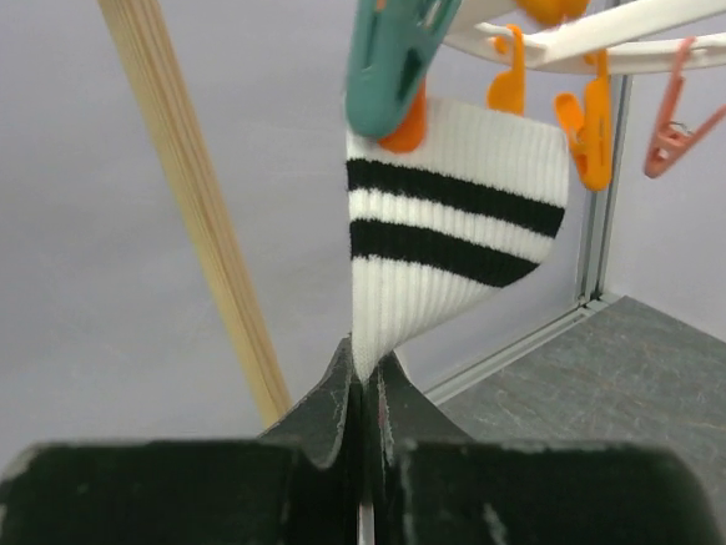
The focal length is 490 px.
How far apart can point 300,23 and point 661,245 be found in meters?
0.543

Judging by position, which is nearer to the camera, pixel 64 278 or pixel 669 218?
pixel 64 278

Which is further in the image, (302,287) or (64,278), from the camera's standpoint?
(302,287)

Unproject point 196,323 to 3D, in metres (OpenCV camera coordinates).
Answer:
(-0.165, 0.051, 0.486)

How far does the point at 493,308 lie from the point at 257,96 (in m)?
0.437

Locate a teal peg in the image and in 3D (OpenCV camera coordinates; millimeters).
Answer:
[396,48], at (8, -54, 117)

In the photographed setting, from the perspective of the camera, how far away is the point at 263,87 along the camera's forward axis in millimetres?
431

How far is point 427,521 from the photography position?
31 mm

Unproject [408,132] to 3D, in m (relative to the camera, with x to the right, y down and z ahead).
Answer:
(0.012, -0.036, 0.127)

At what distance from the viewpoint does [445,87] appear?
1.701 ft

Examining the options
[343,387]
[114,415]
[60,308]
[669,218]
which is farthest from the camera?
[669,218]

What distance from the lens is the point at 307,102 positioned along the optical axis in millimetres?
456

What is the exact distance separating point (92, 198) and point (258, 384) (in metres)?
0.225

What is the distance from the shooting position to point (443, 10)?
0.118 metres

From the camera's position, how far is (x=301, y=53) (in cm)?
43.5

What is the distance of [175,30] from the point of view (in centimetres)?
37.8

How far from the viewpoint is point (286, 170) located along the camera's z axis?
0.471 metres

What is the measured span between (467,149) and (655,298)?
0.683 m
